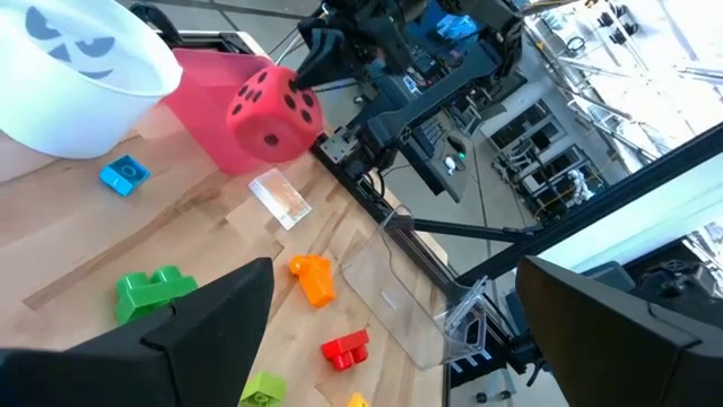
> Is the gripper's aim off the red die located at (275,111) by no more than 40 mm? (Y/N)
N
> Tell me the sideways offset of the blue brick located at (124,174) relative to the end effector. No need to be exact. Tell me briefly.
From here, 263 mm to the left.
> 130 mm forward along the gripper axis — would that still leave it short of the blue brick located at (124,174)? (Y/N)
Y
> The red die located at (275,111) is how far from the camera? No need to be exact. Tell me briefly.
Roughly 381 mm from the viewpoint.
